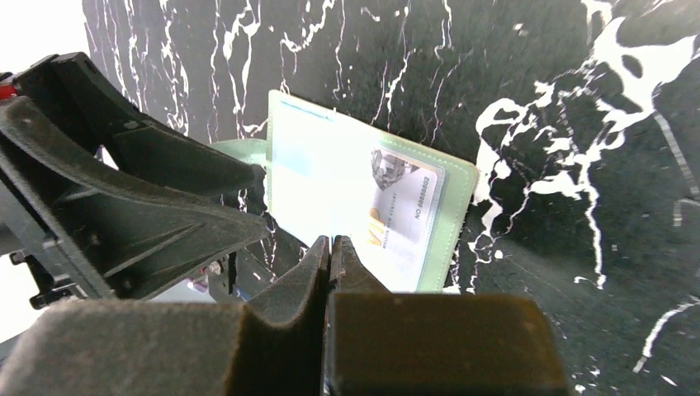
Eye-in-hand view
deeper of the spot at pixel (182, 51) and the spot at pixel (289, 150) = the spot at pixel (182, 51)
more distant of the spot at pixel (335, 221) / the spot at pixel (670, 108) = the spot at pixel (335, 221)
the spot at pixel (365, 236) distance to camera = 22.6 centimeters
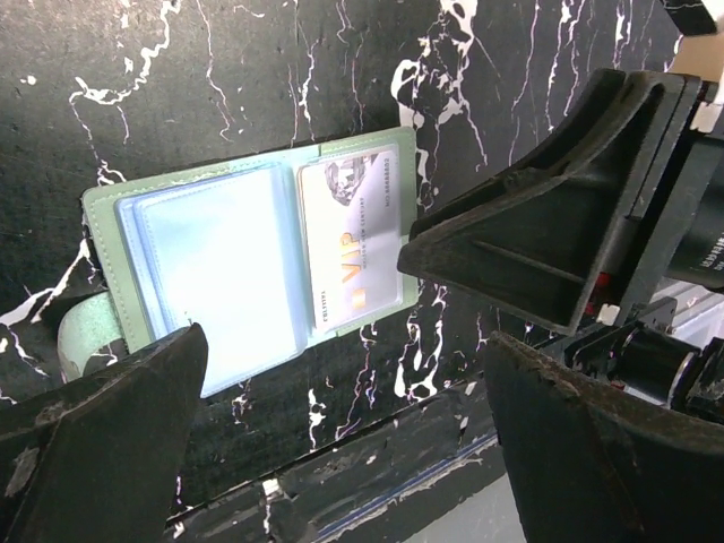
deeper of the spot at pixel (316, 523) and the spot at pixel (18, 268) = the spot at pixel (316, 523)
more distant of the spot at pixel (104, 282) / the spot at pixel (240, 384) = the spot at pixel (240, 384)
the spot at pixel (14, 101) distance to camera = 15.8 centimeters
